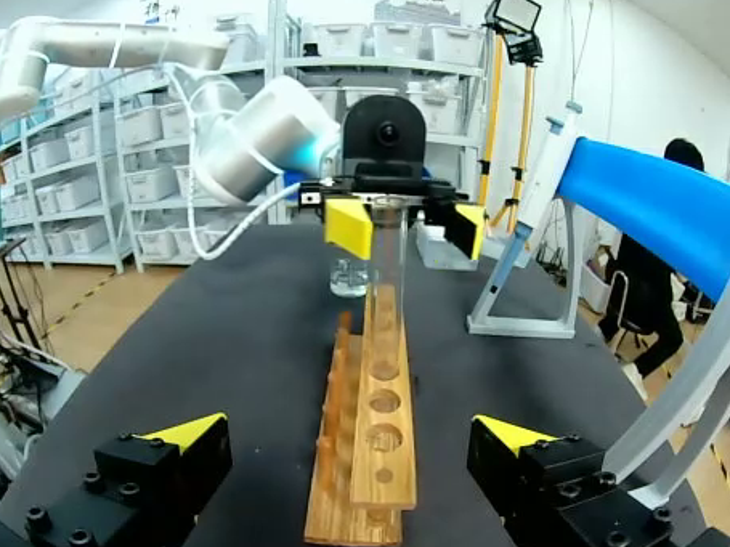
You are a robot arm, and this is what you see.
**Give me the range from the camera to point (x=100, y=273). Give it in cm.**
That's 216.8 centimeters.

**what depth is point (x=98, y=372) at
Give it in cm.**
Roughly 30.6 centimeters.

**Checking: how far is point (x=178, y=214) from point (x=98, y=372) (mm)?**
Approximately 2345 millimeters.

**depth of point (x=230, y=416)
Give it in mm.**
285 millimeters or so.

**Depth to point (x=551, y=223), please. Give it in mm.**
Roughly 2358 millimeters from the viewpoint.

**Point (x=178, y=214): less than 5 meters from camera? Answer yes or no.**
yes

